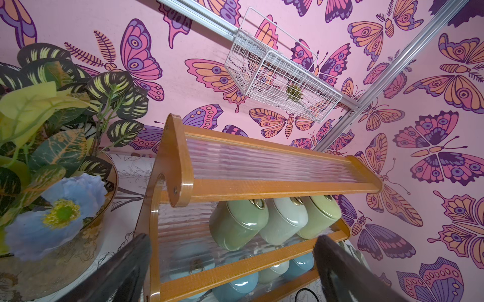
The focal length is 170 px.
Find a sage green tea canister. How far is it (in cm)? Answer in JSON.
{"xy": [239, 218], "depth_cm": 23.5}
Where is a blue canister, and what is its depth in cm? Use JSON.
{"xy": [301, 263], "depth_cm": 39.5}
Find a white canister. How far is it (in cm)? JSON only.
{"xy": [288, 214], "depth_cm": 28.3}
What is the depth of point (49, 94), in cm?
16.0
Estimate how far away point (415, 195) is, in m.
0.60
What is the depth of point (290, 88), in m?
0.53
